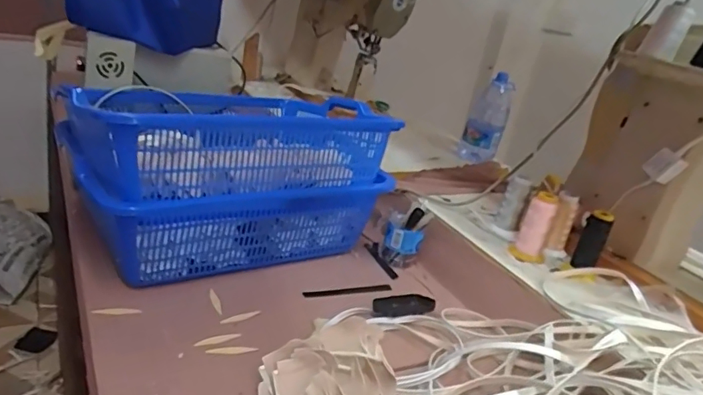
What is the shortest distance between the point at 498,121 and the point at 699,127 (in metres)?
0.567

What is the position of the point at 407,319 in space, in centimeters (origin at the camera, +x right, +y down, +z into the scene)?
(8.7, 19.1, 85.0)

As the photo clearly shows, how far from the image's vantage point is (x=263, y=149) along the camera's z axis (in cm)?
81.5

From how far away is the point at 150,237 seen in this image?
76.5 cm

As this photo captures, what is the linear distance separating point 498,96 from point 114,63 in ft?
3.083

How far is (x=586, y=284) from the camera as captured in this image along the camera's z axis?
2.937ft

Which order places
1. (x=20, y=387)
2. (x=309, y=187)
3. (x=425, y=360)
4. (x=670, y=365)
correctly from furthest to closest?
(x=20, y=387)
(x=309, y=187)
(x=425, y=360)
(x=670, y=365)

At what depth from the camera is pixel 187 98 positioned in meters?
1.150

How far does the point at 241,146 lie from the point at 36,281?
1.435m

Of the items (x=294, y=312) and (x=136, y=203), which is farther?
(x=294, y=312)

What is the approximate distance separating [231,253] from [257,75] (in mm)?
1186

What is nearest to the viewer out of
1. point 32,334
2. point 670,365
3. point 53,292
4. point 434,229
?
point 670,365

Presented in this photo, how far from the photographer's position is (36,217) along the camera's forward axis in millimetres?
2008

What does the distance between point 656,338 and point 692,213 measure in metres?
0.339

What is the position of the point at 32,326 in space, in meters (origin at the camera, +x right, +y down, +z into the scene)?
(-0.996, 0.402, 1.609)

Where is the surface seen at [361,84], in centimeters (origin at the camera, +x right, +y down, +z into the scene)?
(2.9, -37.3, 179.0)

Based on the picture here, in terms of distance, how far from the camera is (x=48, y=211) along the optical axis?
2.047 meters

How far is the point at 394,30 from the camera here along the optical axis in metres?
1.663

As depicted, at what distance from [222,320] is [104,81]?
1.820 feet

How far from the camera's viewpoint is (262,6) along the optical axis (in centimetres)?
202.1

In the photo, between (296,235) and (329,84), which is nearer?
(296,235)

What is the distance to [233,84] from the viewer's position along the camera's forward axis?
1.710 meters
